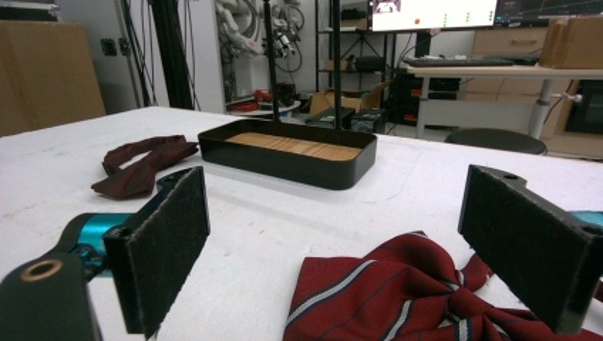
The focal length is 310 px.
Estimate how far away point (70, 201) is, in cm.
28.5
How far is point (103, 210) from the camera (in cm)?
26.7
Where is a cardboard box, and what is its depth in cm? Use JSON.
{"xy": [572, 49], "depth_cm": 113.1}
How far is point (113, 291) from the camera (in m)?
0.181
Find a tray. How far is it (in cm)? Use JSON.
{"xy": [285, 155], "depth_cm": 30.6}
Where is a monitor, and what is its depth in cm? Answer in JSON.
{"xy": [396, 16], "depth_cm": 155.8}
